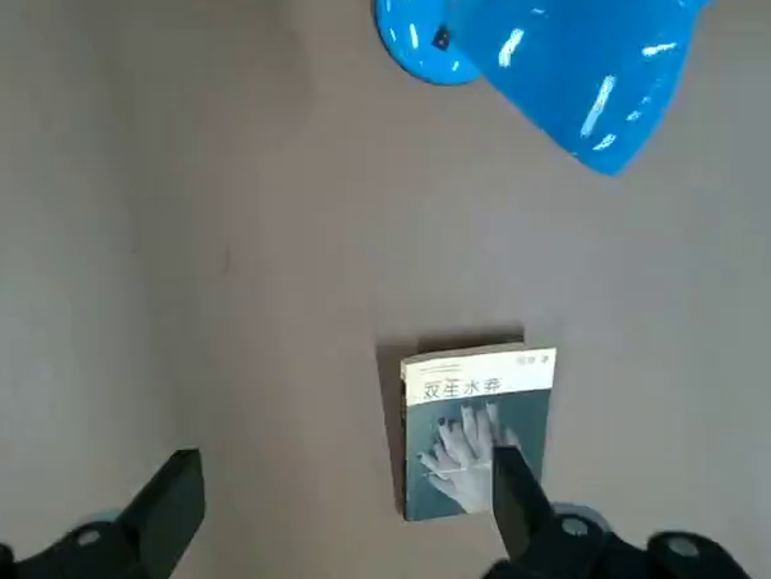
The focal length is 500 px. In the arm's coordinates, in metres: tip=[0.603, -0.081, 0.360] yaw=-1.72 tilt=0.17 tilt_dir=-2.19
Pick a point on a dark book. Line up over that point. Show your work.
Dark book: at (474, 430)
Spot straight below the gripper: (317, 265)
Offset right in the image ~ 0.164 m
Offset up in the image ~ -0.186 m
Image right, in the arm's axes = (cos(yaw), sin(yaw)) = (cos(-1.72), sin(-1.72)) = (-0.149, -0.989)
Image up, in the arm's axes = (-sin(yaw), cos(yaw)) = (0.989, -0.149)
Move = offset right * image right + offset up * image up = 0.164 * (-0.149, -0.989) + (-0.186) * (0.989, -0.149) = (-0.208, -0.134) m
Goal = tip + move = (0.603, -0.081) + (-0.208, -0.134) = (0.395, -0.215) m
Distance to move = sqrt((-0.208)**2 + (-0.134)**2) = 0.247 m
Lined up already (within 0.02 m)? 0.247 >= 0.02, so no
